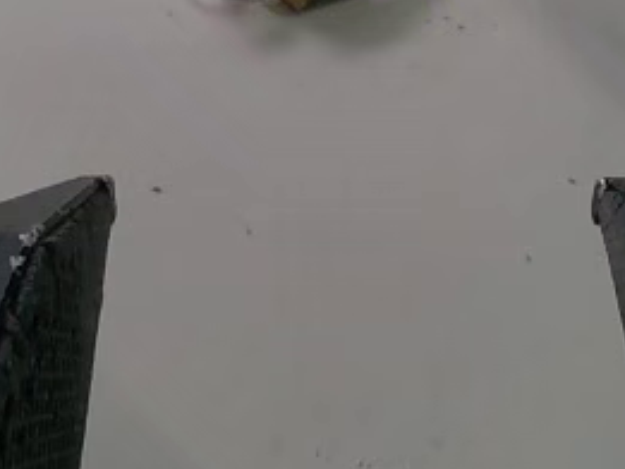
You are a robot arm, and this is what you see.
the point at (x=384, y=130) vs the point at (x=51, y=214) nearer: the point at (x=51, y=214)
the point at (x=202, y=1) → the point at (x=372, y=113) length: 4.1 centimetres
viewer distance to the point at (x=312, y=218): 16.5 centimetres
depth of the point at (x=372, y=113): 18.6 centimetres
measured distance the point at (x=29, y=360) to the point at (x=51, y=214): 1.6 centimetres
distance from camera to the point at (x=29, y=360): 7.3 centimetres
